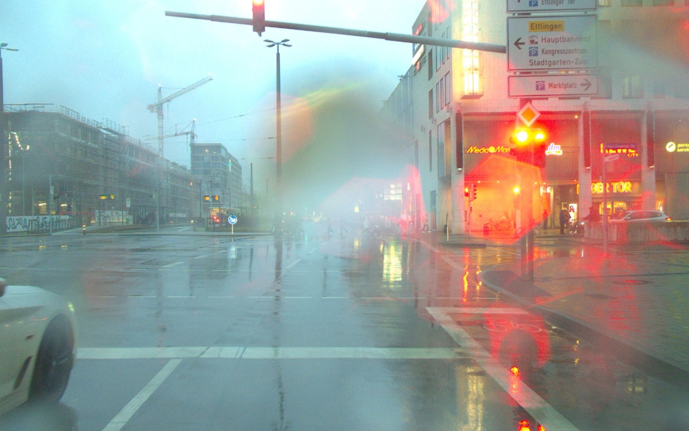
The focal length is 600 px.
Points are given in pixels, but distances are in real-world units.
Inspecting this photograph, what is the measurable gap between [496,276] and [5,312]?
1200 cm

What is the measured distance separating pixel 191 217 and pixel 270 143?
7365mm

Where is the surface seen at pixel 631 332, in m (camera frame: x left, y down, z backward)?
(-3.46, 1.35, -7.24)

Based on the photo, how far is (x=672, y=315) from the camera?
845 cm

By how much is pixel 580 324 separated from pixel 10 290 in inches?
274

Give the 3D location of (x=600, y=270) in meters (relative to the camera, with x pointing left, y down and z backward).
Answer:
(-6.53, 1.34, -15.31)

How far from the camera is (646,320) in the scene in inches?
319

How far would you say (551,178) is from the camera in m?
51.7

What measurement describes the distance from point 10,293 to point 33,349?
510mm

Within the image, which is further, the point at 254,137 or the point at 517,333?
the point at 254,137

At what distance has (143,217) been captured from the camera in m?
79.5

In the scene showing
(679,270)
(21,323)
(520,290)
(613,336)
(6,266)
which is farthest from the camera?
(679,270)

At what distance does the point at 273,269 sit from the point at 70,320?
3803 centimetres

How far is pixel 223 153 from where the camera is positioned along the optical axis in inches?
1654

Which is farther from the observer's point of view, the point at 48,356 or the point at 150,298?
the point at 150,298

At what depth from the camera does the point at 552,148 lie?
48296 mm

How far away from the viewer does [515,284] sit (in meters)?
13.3

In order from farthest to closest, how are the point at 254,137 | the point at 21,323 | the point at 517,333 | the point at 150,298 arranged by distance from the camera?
the point at 254,137
the point at 150,298
the point at 517,333
the point at 21,323

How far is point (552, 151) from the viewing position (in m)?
48.3

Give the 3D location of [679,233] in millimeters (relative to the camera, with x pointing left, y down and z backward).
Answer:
(-14992, 780, -26892)

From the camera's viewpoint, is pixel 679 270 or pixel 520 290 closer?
pixel 520 290

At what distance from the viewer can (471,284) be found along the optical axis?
1390 centimetres

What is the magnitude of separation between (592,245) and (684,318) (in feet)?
63.5
